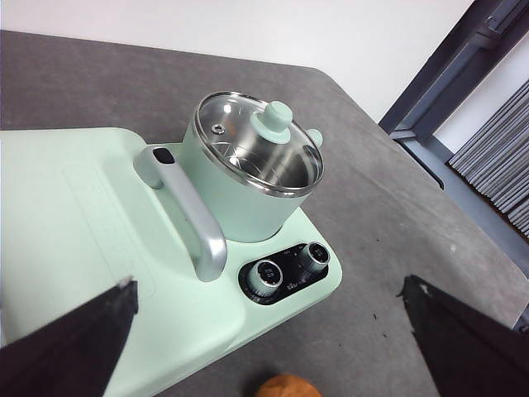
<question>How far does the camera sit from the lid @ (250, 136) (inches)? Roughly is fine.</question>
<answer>16 in</answer>
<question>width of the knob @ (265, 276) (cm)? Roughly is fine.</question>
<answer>4 cm</answer>
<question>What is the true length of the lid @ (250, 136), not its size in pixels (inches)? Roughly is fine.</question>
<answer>6 in</answer>
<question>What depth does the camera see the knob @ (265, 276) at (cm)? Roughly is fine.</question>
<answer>39 cm</answer>
